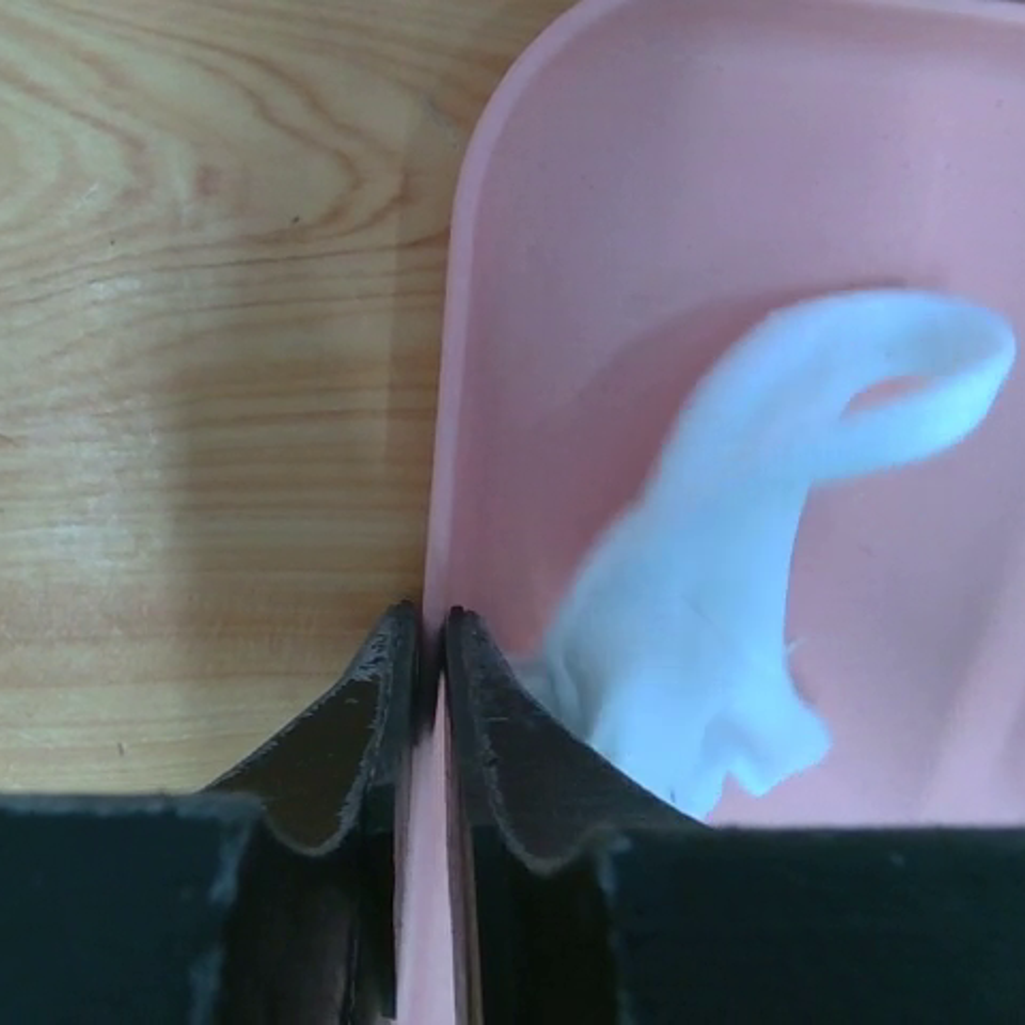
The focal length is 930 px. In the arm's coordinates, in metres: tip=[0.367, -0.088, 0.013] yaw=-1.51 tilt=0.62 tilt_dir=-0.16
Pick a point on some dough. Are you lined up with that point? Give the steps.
Dough: at (767, 534)
Where the gripper would land if it went straight down: (428, 623)
Offset right in the picture ≈ 0.055 m
Offset up in the picture ≈ 0.015 m
Picture right, in the arm's axes = (cos(yaw), sin(yaw)) = (cos(-1.51), sin(-1.51)) = (0.061, -0.998)
Picture up, in the arm's axes = (-sin(yaw), cos(yaw)) = (0.998, 0.061)
Move = offset right * picture right + offset up * picture up = 0.055 * (0.061, -0.998) + 0.015 * (0.998, 0.061) = (0.018, -0.054) m
New position = tip + move = (0.367, -0.088) + (0.018, -0.054) = (0.385, -0.142) m
Distance to move = sqrt(0.018^2 + (-0.054)^2) = 0.057 m
Lined up (within 0.02 m)? 0.057 >= 0.02, so no
